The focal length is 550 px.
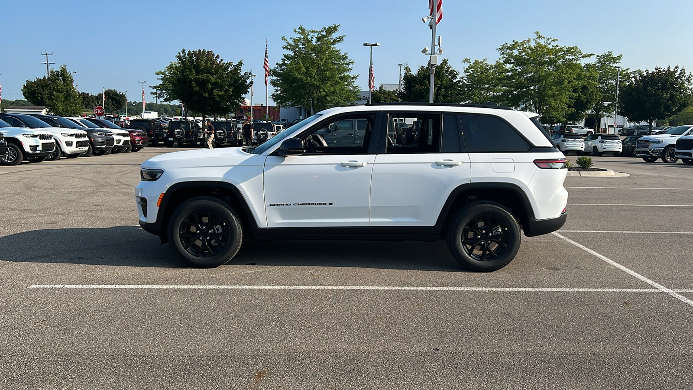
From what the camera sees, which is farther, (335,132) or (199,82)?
(199,82)

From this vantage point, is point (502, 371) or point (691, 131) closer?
point (502, 371)

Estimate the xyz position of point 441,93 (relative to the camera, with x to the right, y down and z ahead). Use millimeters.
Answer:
(7970, -8514, 46375)

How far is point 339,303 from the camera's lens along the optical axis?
199 inches

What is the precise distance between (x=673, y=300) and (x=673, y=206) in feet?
24.1

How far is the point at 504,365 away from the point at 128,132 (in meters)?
27.4

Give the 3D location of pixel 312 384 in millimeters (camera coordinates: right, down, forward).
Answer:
(-219, 1200, 3512)

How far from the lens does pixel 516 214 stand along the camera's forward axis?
6328mm

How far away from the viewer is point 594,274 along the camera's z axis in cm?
614

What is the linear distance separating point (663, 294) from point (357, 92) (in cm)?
4172

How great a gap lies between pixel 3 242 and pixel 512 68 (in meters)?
35.3

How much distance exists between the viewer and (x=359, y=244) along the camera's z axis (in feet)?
24.6

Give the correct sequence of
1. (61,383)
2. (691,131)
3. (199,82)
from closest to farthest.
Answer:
(61,383) → (691,131) → (199,82)

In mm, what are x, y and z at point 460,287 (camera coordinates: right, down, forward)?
(1150, 935, 5594)

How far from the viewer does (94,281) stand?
18.4 ft

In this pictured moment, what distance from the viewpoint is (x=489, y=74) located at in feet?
142

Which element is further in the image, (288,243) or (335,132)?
(288,243)

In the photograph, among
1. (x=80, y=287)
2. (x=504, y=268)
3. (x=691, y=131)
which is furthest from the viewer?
(x=691, y=131)

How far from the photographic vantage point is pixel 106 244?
284 inches

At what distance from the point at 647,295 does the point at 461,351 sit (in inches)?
99.8

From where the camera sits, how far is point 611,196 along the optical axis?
43.1 ft

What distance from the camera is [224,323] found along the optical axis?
14.8 feet

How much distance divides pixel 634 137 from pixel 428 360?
35.7 meters
